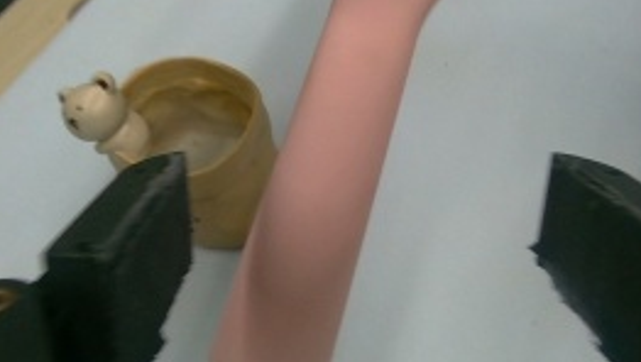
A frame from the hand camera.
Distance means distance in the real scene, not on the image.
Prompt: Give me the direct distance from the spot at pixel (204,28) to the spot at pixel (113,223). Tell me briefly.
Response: Around 339 mm.

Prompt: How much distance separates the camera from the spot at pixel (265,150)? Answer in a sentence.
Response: It's 256 mm away.

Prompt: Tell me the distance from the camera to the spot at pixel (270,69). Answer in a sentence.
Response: The spot at pixel (270,69) sits about 358 mm away.

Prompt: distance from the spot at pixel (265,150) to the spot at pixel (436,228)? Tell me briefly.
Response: Straight line: 100 mm.

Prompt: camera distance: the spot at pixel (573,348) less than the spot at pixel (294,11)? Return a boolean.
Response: true

